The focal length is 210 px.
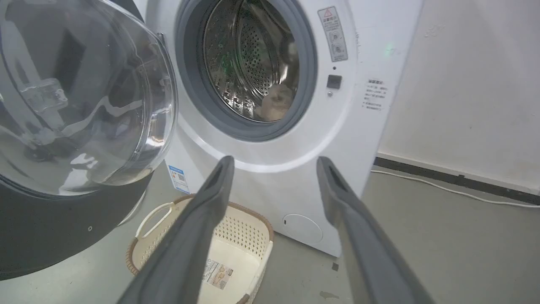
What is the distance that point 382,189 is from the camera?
2.726 feet

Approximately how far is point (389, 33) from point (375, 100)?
96 mm

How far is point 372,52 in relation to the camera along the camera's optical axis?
30.0cm

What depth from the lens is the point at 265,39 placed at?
0.752 metres

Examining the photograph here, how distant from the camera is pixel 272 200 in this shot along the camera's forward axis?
1.846 ft

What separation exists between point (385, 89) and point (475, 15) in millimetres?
618

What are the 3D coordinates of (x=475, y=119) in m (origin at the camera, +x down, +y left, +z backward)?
(-0.113, -0.742, -0.712)

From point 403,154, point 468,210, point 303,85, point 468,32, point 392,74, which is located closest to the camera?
point 392,74

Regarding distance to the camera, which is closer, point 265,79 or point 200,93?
point 200,93

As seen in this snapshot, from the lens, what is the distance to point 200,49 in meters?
0.528

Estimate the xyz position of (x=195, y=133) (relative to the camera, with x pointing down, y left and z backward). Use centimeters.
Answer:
(-4.9, 21.2, -59.3)

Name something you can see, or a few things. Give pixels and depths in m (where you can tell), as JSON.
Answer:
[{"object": "white cable", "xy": [442, 188]}, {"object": "cream perforated basket", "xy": [240, 230], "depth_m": 0.584}, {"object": "steel drum", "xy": [244, 63], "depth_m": 0.843}]

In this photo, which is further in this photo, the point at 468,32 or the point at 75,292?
the point at 468,32

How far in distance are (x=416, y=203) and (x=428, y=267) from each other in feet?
0.853

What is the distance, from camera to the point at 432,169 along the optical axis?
0.852m

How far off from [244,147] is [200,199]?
45.4 centimetres

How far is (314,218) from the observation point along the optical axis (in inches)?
20.64

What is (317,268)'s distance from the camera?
0.569m
